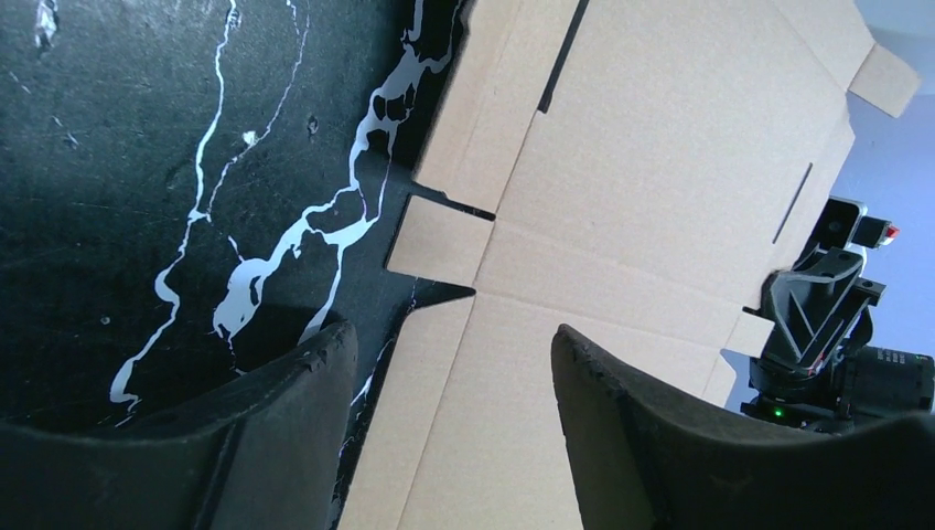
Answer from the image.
1. What is the depth gap between the gripper fingertips and the cardboard at (654, 181), along the approach direction only?
Approximately 8.3 centimeters
2. Need to know: does aligning with the cardboard at (654, 181) require a leftward move of the jaws? Answer yes or no.
No
